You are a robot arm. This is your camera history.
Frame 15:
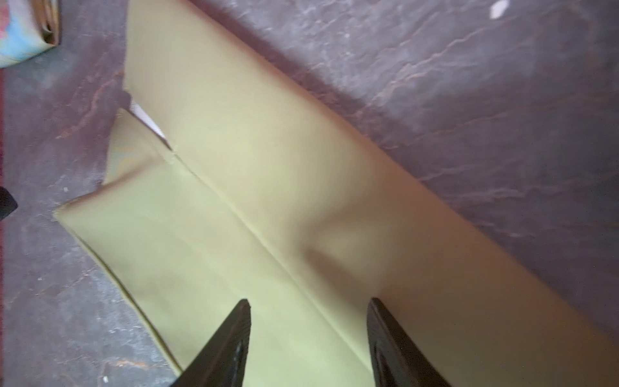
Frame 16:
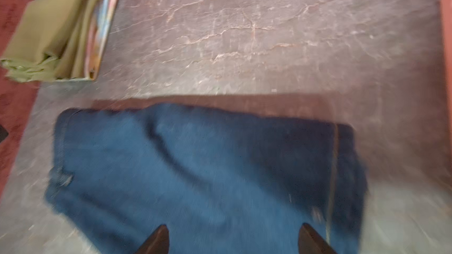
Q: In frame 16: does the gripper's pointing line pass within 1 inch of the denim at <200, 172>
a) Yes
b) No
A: b) No
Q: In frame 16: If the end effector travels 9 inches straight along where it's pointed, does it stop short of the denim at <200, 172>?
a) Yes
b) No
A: b) No
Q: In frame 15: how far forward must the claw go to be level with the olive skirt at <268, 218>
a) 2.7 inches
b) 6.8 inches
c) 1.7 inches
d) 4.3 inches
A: c) 1.7 inches
